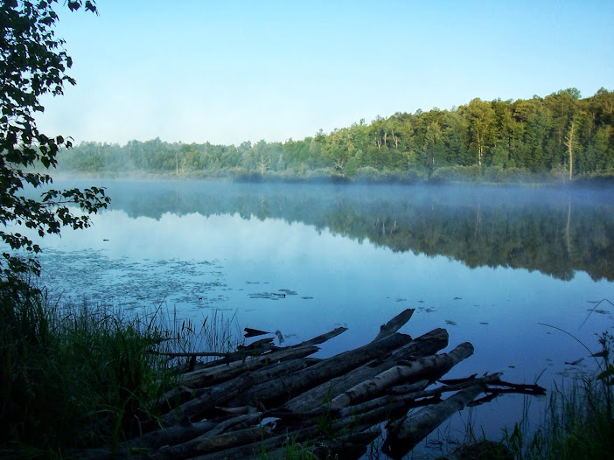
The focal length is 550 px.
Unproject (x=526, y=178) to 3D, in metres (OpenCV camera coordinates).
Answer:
(22.31, -5.19, 55.69)

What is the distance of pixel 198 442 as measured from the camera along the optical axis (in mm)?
3428

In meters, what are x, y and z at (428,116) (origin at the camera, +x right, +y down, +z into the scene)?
(14.99, -14.01, 67.94)

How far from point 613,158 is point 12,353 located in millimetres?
54699

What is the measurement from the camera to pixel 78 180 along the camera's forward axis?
65.6m

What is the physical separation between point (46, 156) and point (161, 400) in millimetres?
2062

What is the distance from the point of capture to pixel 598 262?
13.4 meters

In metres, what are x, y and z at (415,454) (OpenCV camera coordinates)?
(0.82, 1.68, 4.12)

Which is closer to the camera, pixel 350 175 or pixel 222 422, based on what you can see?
pixel 222 422

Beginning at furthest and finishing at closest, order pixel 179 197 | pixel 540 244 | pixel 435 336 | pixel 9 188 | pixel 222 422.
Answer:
pixel 179 197, pixel 540 244, pixel 435 336, pixel 9 188, pixel 222 422

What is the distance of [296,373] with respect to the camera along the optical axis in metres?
4.88

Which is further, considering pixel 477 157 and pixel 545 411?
pixel 477 157

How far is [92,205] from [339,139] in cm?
7301

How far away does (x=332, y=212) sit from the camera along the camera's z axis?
1079 inches

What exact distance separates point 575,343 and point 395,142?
6376cm

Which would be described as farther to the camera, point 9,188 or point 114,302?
point 114,302

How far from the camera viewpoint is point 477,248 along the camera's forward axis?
1553cm

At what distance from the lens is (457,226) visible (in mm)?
20797

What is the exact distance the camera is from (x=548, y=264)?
13.1 m

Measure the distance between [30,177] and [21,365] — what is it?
1.57m

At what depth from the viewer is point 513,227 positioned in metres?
20.9

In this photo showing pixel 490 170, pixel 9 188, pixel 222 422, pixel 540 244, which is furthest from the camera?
pixel 490 170

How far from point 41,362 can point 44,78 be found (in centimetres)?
222
